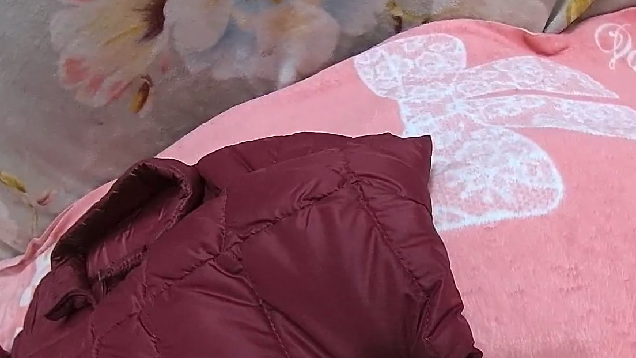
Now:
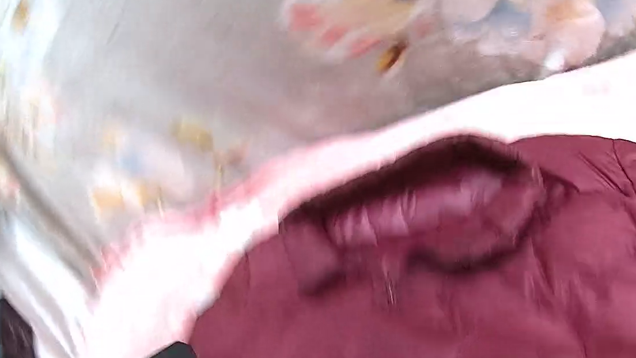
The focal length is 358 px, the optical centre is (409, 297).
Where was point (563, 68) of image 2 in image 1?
[296, 79]
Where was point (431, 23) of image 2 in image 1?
[169, 58]
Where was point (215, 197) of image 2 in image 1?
[33, 240]
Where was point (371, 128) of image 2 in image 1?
hidden
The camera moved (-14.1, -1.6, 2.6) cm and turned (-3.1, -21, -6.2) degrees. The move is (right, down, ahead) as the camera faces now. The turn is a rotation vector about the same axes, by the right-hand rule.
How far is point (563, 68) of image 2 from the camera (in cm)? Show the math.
Same point in image 1: (296, 79)
Lens distortion: too large to triangulate
Estimated depth ≈ 30.1 cm
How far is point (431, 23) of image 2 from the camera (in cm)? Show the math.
Same point in image 1: (169, 58)
Lens distortion: too large to triangulate
Estimated depth ≈ 27.3 cm
